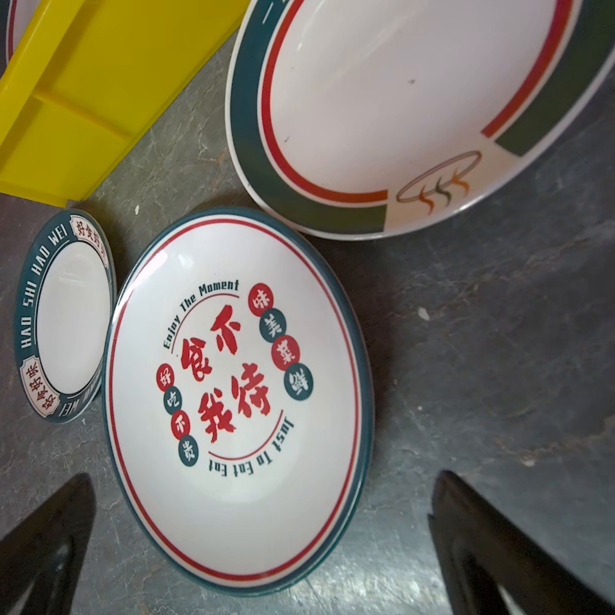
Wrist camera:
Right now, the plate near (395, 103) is 0.170 metres from the gripper tips.
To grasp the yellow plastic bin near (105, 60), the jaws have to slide left.
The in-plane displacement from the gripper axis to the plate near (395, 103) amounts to 0.065 metres to the right and 0.093 metres up.
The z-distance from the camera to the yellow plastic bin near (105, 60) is 0.220 metres.
